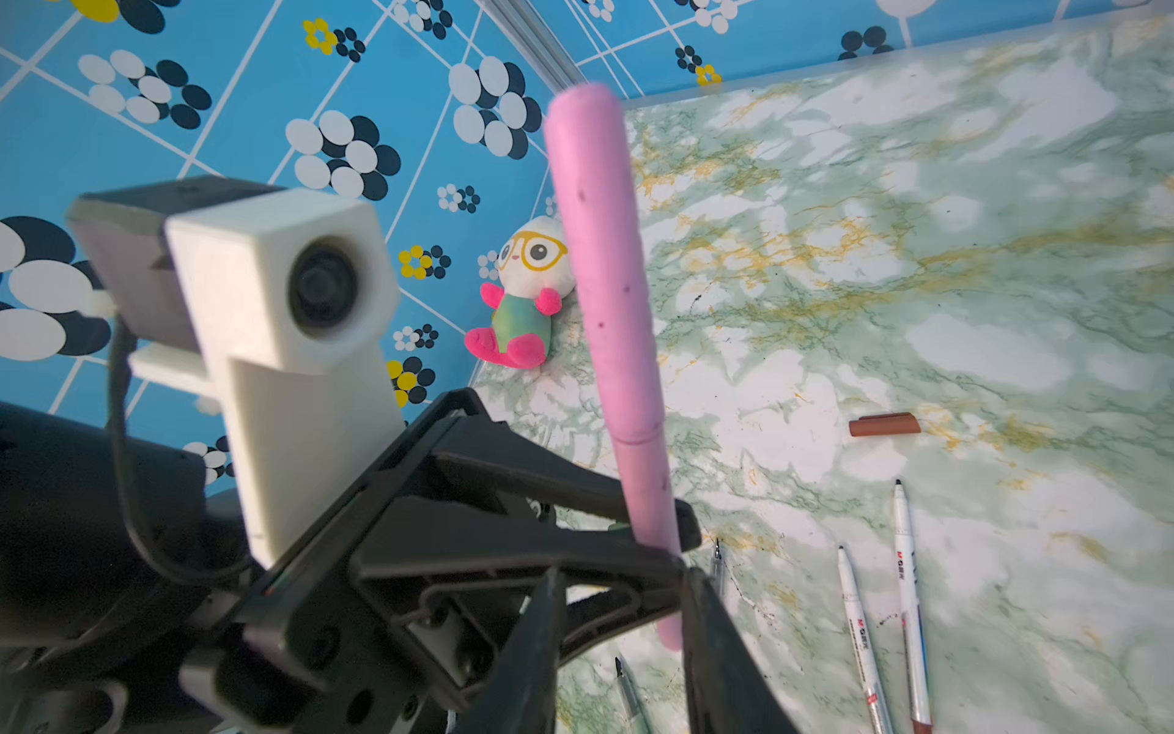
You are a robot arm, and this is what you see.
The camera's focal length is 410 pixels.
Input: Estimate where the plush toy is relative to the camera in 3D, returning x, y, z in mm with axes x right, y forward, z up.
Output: -125, 514, 68
